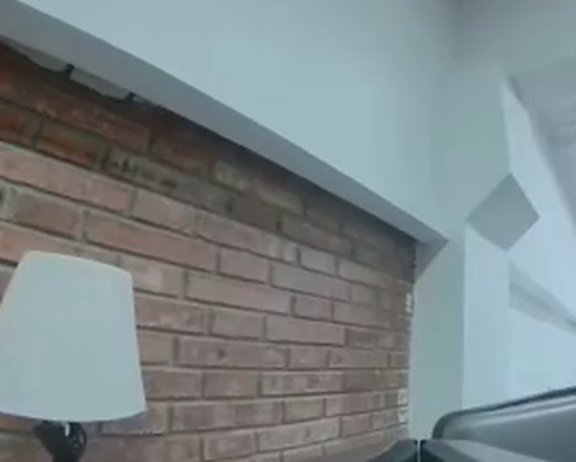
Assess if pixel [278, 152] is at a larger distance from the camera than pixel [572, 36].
Nope.
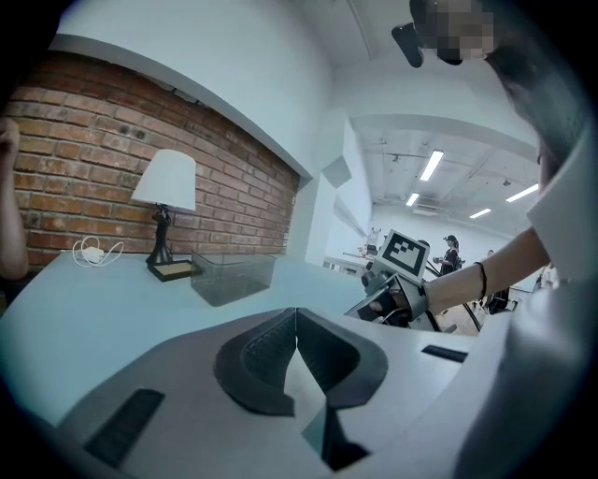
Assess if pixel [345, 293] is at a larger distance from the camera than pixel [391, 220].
Nope.
